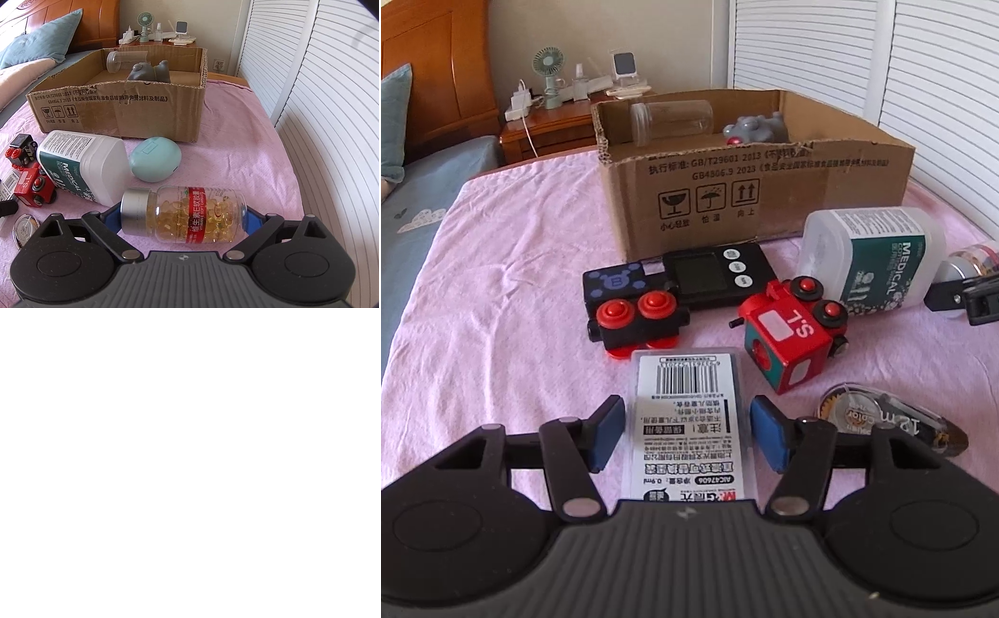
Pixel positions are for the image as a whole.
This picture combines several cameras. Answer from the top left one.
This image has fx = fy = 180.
The width across the capsule bottle located at <189, 214> works out to 3.7 cm.
A string stretched from the white medical bottle located at <83, 163> to the mint case located at <156, 162> would measure 7.6 cm.
